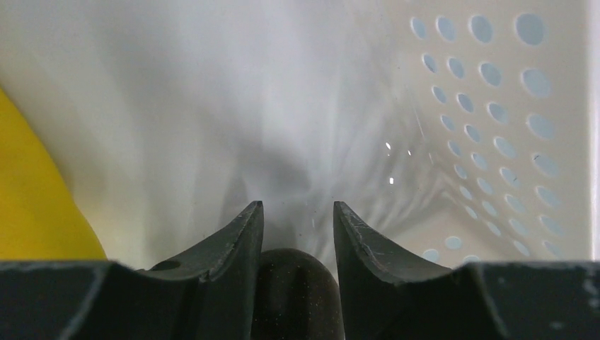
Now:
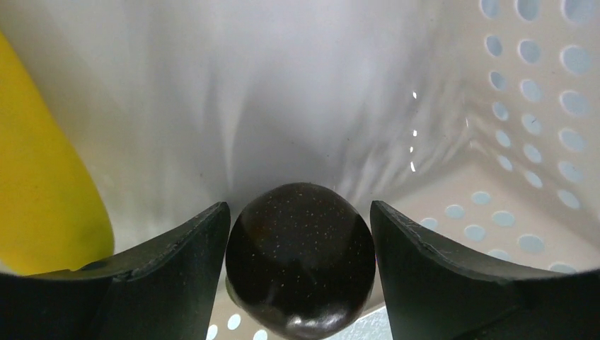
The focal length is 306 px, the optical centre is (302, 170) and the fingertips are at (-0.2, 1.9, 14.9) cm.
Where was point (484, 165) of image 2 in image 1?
[454, 212]
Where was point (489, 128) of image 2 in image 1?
[455, 183]
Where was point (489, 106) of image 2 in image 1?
[452, 166]
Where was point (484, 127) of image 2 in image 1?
[450, 182]
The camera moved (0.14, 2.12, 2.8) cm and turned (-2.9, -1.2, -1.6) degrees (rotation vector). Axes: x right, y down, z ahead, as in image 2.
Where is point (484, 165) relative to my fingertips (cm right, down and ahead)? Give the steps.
Match in image 1: (454, 212)
Lens distortion: small
With the camera's turn undone = (454, 212) rotated by (2.9, 1.2, 1.6) degrees = (460, 201)
Parallax in y = 201 − 165 = 36 px
Pixels from centre = 201 − 170 = 31 px
Depth = (focal length × move down − pixels from centre × move ahead) ÷ parallax = (306 × 2.12 − 31 × 2.8) ÷ 36 = (648.72 − 86.8) ÷ 36 = 561.92 ÷ 36 = 15.6 cm
Right of the camera = (x − centre x) × depth ÷ focal length = (484 − 302) × 15.6 ÷ 306 = 9.3 cm
Down from the camera = (y − centre y) × depth ÷ focal length = (165 − 170) × 15.6 ÷ 306 = -0.3 cm
Offset = (right, down, depth) − fingertips = (9.3, -0.3, 15.6) − (-0.2, 1.9, 14.9) = (9.5, -2.2, 0.7) cm
Would closing now pinch that exact spot? no
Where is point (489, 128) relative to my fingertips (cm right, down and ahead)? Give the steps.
Match in image 1: (455, 183)
Lens distortion: small
With the camera's turn undone = (455, 183) rotated by (2.9, 1.2, 1.6) degrees = (463, 172)
Parallax in y = 172 − 128 = 44 px
Pixels from centre = 172 − 170 = 2 px
Depth = (focal length × move down − pixels from centre × move ahead) ÷ parallax = (306 × 2.12 − 2 × 2.8) ÷ 44 = (648.72 − 5.6) ÷ 44 = 643.12 ÷ 44 = 14.6 cm
Right of the camera ≈ 9.1 cm
Down from the camera ≈ -2.0 cm
Offset = (right, down, depth) − fingertips = (9.1, -2.0, 14.6) − (-0.2, 1.9, 14.9) = (9.3, -3.9, -0.3) cm
Would closing now pinch that exact spot? no
